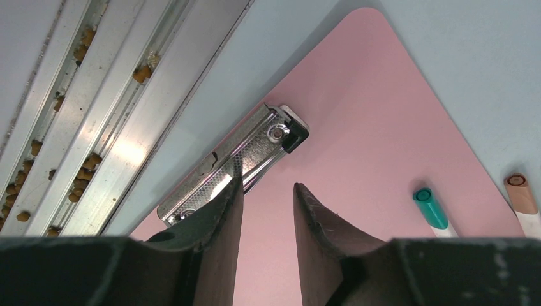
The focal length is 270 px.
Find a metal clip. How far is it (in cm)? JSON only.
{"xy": [273, 131], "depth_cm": 14.1}
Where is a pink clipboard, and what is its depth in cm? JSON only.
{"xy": [386, 148], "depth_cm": 16.1}
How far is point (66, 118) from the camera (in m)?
0.179
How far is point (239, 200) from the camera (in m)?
0.123
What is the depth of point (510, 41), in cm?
13.9
